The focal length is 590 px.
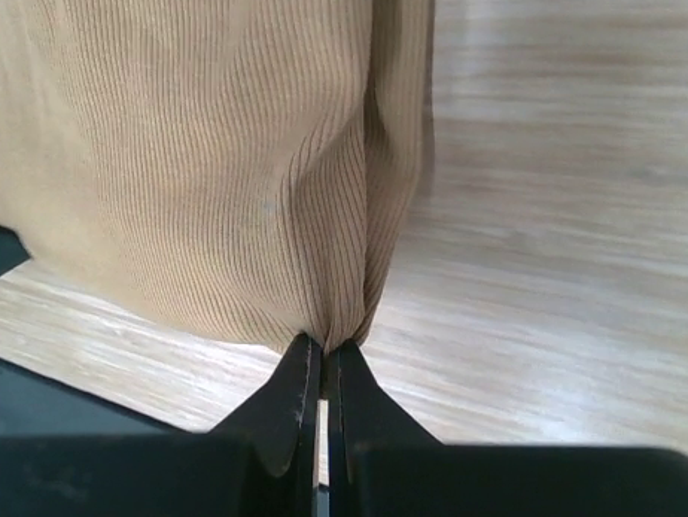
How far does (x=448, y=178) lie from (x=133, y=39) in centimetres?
9.8

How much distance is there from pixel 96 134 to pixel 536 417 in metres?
0.162

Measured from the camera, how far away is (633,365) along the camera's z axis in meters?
0.151

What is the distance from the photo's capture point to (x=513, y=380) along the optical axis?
17.3 centimetres

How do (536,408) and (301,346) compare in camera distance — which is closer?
(301,346)

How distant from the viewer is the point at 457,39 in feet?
0.429

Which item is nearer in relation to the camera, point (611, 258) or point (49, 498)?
point (49, 498)

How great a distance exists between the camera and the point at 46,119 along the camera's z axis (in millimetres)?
192

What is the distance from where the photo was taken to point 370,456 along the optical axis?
0.116 feet

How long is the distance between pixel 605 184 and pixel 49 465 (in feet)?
0.418

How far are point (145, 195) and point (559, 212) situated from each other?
12.0 centimetres

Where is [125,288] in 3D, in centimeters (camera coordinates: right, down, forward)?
(-7.7, 1.1, 20.5)

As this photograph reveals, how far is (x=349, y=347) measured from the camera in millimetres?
125

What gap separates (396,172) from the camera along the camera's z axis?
0.149m

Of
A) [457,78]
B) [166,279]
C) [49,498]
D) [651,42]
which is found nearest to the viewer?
[49,498]

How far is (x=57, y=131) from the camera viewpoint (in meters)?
0.191

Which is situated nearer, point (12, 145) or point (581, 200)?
point (581, 200)

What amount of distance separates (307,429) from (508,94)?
8.9 centimetres

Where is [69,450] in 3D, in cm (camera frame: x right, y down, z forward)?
(-1.6, 1.1, 3.3)

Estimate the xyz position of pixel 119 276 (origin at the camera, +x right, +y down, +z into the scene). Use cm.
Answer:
(-7.9, 0.6, 20.3)

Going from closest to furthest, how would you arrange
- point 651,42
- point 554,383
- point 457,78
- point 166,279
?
point 651,42
point 457,78
point 554,383
point 166,279

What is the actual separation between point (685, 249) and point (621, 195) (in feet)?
0.061

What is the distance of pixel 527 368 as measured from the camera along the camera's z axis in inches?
6.61
